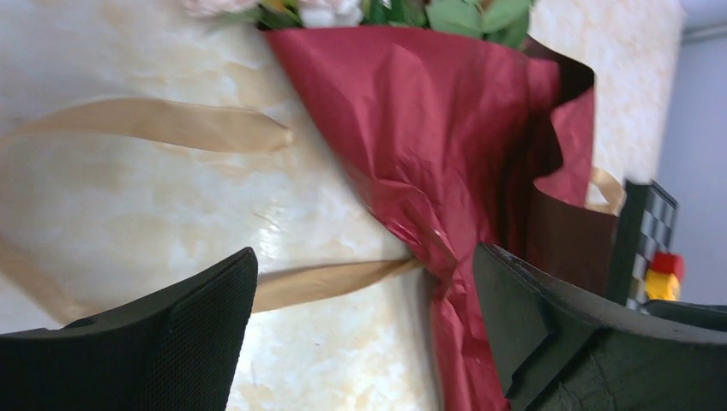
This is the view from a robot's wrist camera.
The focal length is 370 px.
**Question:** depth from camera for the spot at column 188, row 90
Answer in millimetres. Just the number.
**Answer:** 204

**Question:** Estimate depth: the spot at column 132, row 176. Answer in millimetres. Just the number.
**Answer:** 193

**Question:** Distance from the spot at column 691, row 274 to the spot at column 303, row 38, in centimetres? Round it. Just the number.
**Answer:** 80

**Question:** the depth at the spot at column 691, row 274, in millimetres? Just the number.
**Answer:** 663

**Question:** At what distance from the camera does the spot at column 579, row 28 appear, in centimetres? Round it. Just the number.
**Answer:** 47

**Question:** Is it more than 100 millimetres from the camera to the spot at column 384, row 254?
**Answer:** Yes.

